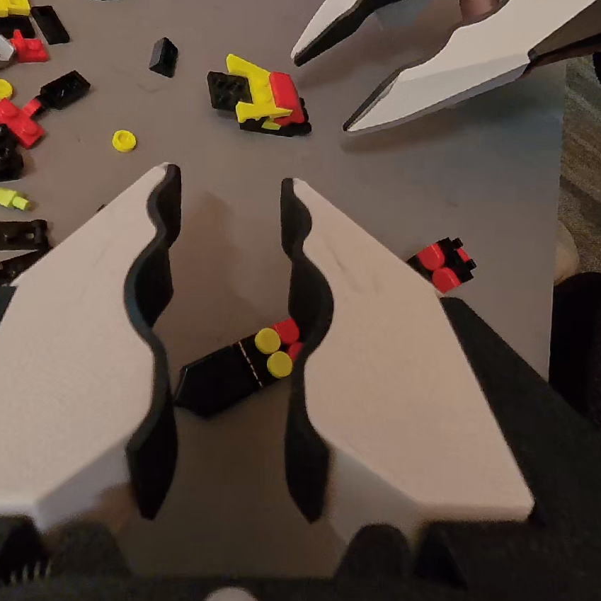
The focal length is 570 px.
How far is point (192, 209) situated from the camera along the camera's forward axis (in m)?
0.195

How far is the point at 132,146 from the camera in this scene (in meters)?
0.190

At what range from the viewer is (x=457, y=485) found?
2.80 inches

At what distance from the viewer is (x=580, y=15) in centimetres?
19.3

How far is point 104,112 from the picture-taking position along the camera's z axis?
191 millimetres

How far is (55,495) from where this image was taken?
0.212 feet
